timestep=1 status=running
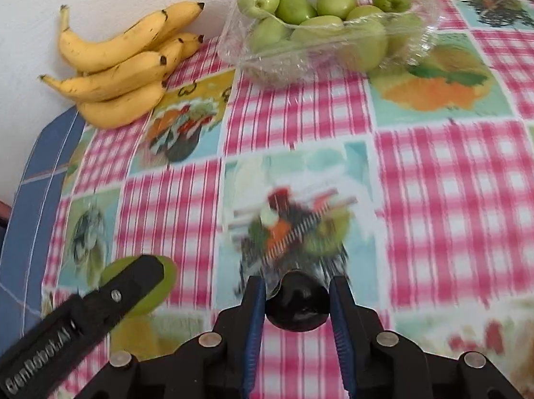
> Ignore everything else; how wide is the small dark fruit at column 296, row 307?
To grasp the small dark fruit at column 296, row 307, the gripper must open about 2.6cm.
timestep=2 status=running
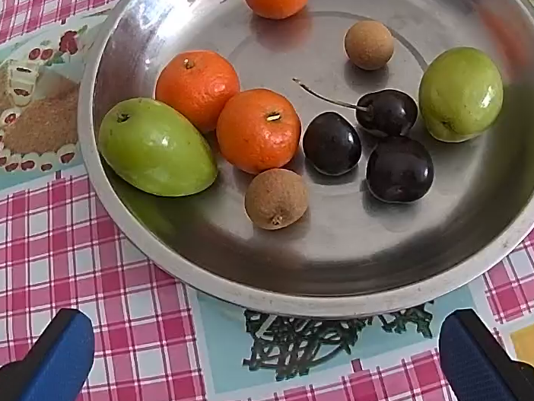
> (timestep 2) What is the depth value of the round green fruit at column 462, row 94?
The camera is separated from the round green fruit at column 462, row 94 by 18.7cm.
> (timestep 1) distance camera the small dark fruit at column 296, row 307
From where the picture was taken, the small dark fruit at column 296, row 307 is about 11.7cm away.
